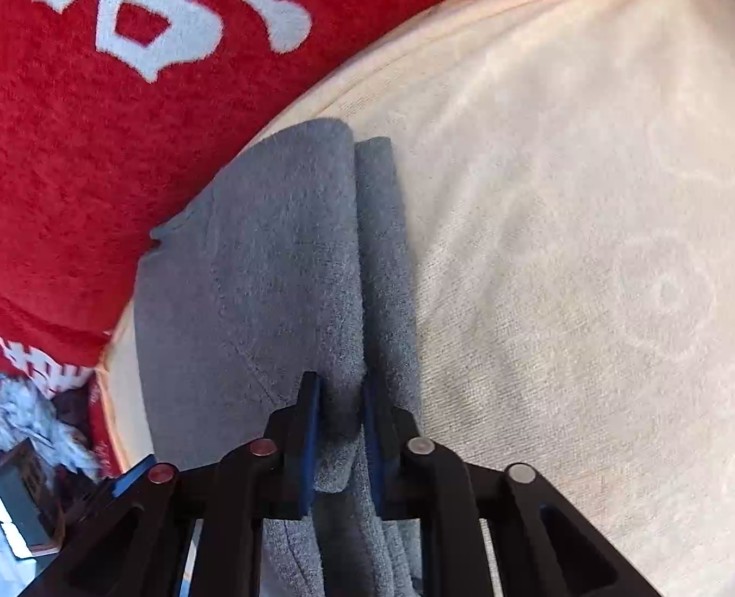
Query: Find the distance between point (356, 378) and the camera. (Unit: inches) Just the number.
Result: 5.1
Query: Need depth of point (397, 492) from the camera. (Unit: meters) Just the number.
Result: 0.069
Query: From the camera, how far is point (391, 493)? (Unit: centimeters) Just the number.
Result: 6.9
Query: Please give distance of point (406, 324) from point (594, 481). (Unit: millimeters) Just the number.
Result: 122
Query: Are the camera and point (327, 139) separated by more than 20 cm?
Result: no
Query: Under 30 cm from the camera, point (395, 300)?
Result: yes
